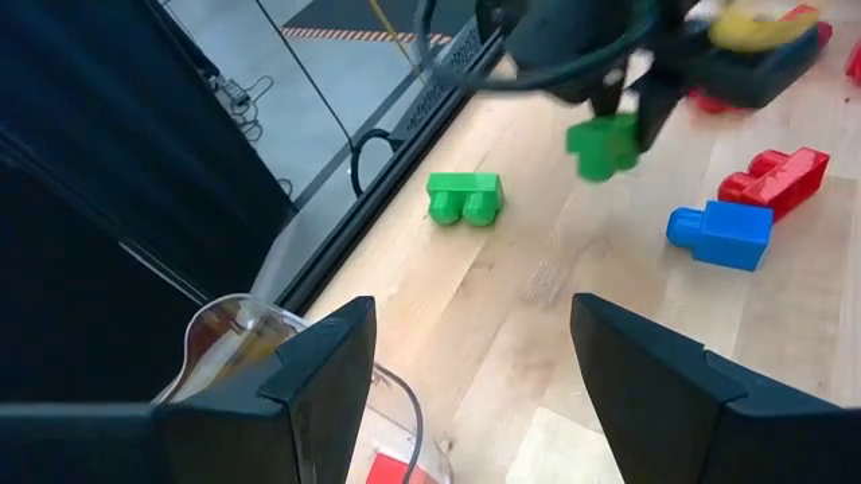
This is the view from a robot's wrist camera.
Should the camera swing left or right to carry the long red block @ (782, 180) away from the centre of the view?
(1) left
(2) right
(1)
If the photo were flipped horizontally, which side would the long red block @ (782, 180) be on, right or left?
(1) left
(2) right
(1)
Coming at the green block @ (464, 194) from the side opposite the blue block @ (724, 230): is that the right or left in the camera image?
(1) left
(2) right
(1)
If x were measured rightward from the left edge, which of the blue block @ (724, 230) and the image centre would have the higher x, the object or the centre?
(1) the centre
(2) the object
(2)
